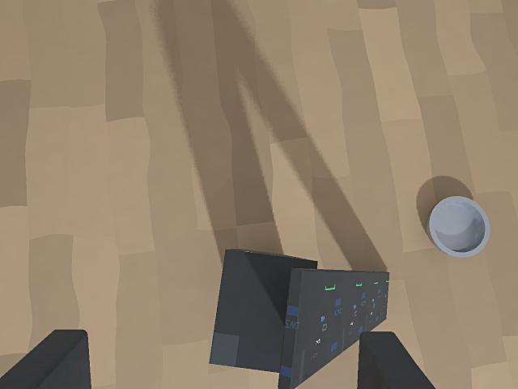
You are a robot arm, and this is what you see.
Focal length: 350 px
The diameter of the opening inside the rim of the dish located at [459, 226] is 0.045 m.
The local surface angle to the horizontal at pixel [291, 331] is 27°.
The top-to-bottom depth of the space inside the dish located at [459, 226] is 0.010 m.
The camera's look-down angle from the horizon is 81°.
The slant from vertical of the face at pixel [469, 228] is 90°.
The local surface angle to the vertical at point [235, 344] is 90°.
